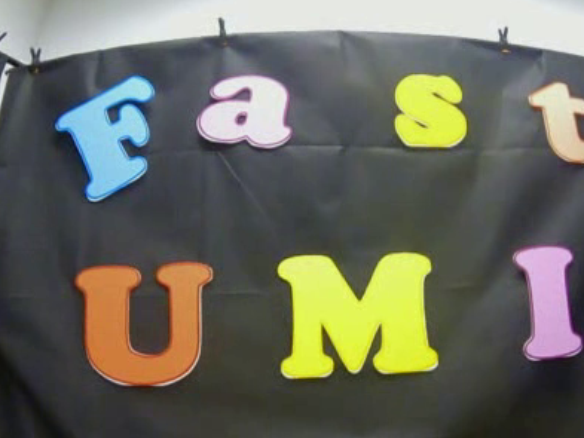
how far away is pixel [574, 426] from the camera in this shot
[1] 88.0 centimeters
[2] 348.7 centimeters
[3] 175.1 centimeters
1
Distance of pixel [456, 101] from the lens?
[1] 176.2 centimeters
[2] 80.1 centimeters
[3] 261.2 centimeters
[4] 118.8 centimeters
4
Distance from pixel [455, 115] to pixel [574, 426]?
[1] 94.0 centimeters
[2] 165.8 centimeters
1
